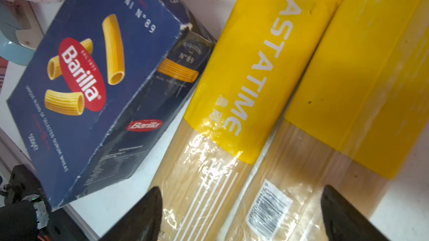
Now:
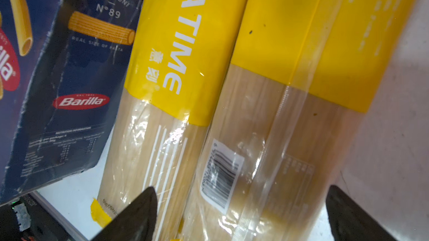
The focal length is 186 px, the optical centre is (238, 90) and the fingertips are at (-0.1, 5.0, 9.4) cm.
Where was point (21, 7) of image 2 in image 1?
[115, 44]
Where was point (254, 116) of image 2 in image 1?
[304, 168]
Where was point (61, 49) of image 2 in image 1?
[149, 87]
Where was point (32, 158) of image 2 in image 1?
[97, 170]
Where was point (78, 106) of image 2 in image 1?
[141, 129]
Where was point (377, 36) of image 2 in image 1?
[409, 129]
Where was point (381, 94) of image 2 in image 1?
[403, 165]
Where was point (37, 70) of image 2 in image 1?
[130, 103]
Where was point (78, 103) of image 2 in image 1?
[142, 126]
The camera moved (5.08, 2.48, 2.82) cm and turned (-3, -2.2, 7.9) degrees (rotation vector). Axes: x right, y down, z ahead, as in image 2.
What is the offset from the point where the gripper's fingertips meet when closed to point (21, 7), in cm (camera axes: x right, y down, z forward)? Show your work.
Same point in image 1: (115, 44)
Lens distortion: small
With the camera's turn undone = (115, 44) rotated by (3, 2.2, -7.9) degrees = (118, 52)
Disparity in x = 118 - 21 = 97 px
Pixels from centre = 118 - 238 = -120 px
Depth = (focal length * move right - pixels from centre * move ahead) / disparity = (186 * 5.08 - (-120) * 2.82) / 97 = (944.88 - (-338.4)) / 97 = 1283.28 / 97 = 13.2 cm
Right of the camera ~ -15.5 cm
Down from the camera ~ -5.6 cm
From the fingertips = (right, down, depth) - fingertips = (-15.5, -5.6, 13.2) - (-0.1, 5.0, 9.4) = (-15.4, -10.6, 3.8) cm
If I closed now, would that point be between the fingertips? no
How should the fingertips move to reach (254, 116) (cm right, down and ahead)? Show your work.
Same point in image 1: (304, 168)
Lens distortion: small
With the camera's turn undone = (304, 168) rotated by (3, 2.2, -7.9) degrees = (320, 148)
Disparity in x = 320 - 254 = 66 px
Pixels from centre = 320 - 238 = 82 px
Depth = (focal length * move right - pixels from centre * move ahead) / disparity = (186 * 5.08 - 82 * 2.82) / 66 = (944.88 - 231.24) / 66 = 713.64 / 66 = 10.8 cm
Right of the camera = (x - centre x) * depth / focal length = (254 - 238) * 10.8 / 186 = 0.9 cm
Down from the camera = (y - centre y) * depth / focal length = (116 - 90) * 10.8 / 186 = 1.5 cm
From the fingertips = (right, down, depth) - fingertips = (0.9, 1.5, 10.8) - (-0.1, 5.0, 9.4) = (1.0, -3.5, 1.4) cm
If I closed now, would that point be between the fingertips? no
